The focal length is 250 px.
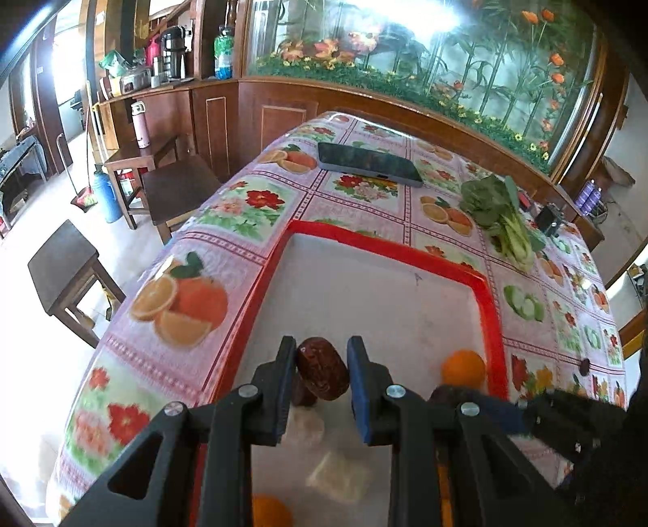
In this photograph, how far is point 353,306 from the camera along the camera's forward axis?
0.199 m

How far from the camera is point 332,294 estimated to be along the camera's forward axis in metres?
0.203

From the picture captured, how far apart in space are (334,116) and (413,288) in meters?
0.449

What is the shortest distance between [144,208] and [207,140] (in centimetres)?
53.2

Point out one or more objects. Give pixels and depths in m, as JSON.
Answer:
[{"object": "wrinkled dark red date", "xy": [323, 374], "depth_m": 0.107}]

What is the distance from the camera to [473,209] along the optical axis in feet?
1.048

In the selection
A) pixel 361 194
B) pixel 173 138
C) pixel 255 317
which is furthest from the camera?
pixel 173 138

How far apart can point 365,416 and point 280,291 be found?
0.136m

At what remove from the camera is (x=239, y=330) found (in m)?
0.145

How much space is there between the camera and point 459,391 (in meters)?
0.121

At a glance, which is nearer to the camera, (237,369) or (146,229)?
(237,369)

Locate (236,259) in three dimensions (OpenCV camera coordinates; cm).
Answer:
(-7.2, -1.7, 20.4)

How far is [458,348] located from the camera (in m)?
0.190

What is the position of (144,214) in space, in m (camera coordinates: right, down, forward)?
(-1.013, -0.373, 1.136)

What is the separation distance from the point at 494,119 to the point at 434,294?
50.37 inches

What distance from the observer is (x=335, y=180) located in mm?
311

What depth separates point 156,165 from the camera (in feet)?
2.910

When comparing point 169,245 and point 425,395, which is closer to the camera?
point 425,395
